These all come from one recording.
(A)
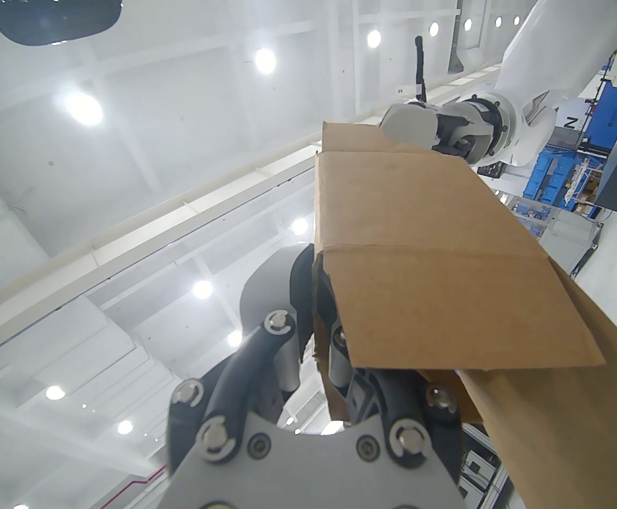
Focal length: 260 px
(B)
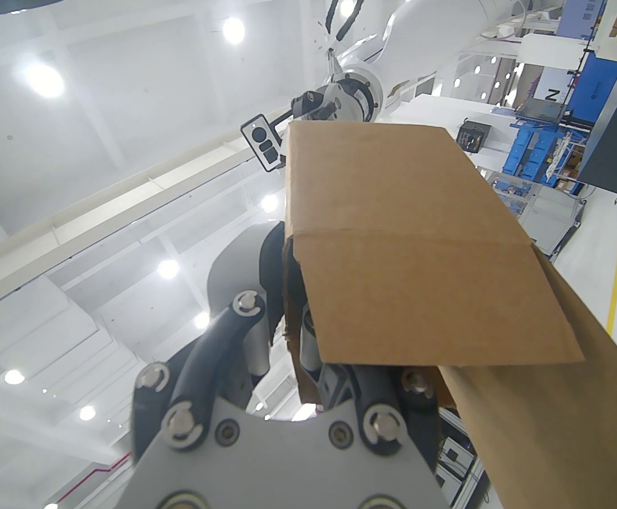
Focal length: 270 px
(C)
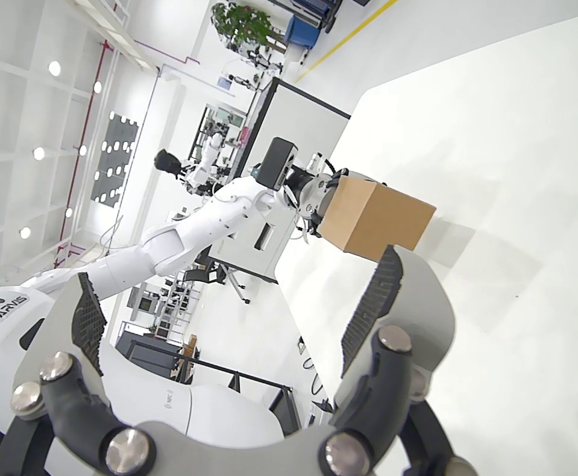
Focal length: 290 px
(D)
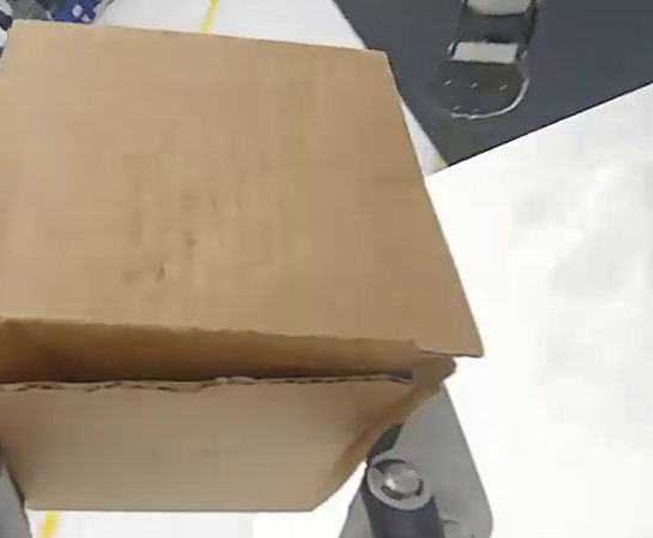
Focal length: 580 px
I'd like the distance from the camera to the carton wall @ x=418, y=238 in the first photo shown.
0.10 m.
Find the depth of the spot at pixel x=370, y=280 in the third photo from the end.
Around 0.09 m.
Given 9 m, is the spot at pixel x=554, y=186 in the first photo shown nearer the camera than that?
Yes
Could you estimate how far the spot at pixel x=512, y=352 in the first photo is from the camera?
Roughly 0.07 m.
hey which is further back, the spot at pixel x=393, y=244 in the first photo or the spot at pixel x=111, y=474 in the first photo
The farther one is the spot at pixel x=111, y=474 in the first photo.
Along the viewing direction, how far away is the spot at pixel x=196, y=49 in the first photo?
The spot at pixel x=196, y=49 in the first photo sits about 3.76 m away.
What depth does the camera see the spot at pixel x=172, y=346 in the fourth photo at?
Maybe 0.08 m.
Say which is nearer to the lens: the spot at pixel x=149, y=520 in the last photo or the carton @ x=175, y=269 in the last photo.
The carton @ x=175, y=269 in the last photo, I think.
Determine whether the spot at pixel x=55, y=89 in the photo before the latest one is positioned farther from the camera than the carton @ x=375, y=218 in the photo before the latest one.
Yes
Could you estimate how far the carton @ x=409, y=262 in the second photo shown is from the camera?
Maybe 0.09 m.
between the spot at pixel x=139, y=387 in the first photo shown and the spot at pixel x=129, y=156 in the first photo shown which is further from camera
The spot at pixel x=139, y=387 in the first photo shown is deeper.
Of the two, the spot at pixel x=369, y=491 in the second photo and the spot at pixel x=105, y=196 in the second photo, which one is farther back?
Farther: the spot at pixel x=105, y=196 in the second photo
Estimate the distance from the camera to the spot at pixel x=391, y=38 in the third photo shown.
Depth: 2.50 m.
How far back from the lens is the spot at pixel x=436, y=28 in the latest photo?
1.25 m from the camera.
